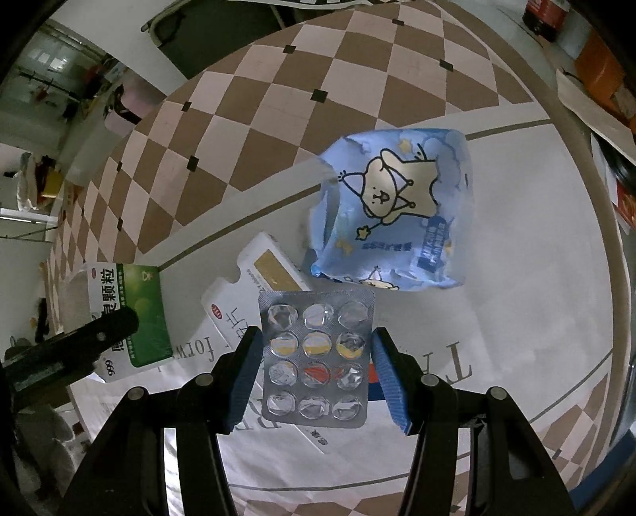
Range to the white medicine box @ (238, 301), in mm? About 168 mm.
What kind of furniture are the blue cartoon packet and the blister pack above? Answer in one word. Table
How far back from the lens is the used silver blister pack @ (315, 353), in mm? About 115 mm.
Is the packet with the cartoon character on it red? No, it's blue.
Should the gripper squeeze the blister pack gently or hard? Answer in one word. Gently
